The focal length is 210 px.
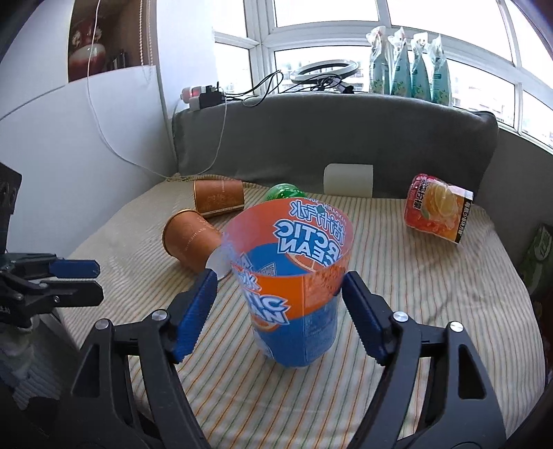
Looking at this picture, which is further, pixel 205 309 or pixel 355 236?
pixel 355 236

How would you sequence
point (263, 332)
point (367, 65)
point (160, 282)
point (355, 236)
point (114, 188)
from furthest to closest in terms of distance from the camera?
point (367, 65), point (114, 188), point (355, 236), point (160, 282), point (263, 332)

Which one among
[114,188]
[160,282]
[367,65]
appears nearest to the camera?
[160,282]

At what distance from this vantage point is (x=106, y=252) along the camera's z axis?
0.300 m

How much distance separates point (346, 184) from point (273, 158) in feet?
0.587

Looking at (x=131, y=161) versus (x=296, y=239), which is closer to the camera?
(x=296, y=239)

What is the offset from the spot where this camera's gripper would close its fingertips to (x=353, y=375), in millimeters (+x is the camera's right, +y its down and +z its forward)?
(60, 92, 1)

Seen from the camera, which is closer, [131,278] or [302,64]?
[131,278]

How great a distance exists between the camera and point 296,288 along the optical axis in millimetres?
85

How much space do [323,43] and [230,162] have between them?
939 millimetres

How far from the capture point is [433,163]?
331mm

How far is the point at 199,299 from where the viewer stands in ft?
0.285

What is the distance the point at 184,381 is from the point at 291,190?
0.860ft

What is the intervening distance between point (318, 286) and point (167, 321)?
0.211 ft

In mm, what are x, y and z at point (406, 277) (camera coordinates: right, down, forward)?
(151, 69, 210)

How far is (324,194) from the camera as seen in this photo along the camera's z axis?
1.355ft

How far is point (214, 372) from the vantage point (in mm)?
144

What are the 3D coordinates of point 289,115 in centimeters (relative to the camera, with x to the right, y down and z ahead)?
(2.6, -21.3, 40.7)

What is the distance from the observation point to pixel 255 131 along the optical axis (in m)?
0.452

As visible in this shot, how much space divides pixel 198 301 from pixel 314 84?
67.8cm

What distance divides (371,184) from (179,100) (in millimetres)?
631

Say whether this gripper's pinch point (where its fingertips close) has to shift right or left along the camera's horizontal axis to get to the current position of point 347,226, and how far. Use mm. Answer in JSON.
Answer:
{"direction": "right", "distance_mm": 36}

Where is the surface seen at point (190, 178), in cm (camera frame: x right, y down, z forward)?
(-24.8, -11.3, 56.8)

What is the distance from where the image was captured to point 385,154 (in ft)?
1.207

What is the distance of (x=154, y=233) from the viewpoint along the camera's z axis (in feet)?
1.125

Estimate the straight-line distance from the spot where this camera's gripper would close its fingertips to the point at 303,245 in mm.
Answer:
25

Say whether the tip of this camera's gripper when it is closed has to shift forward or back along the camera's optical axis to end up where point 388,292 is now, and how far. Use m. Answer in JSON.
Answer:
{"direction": "forward", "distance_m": 0.069}
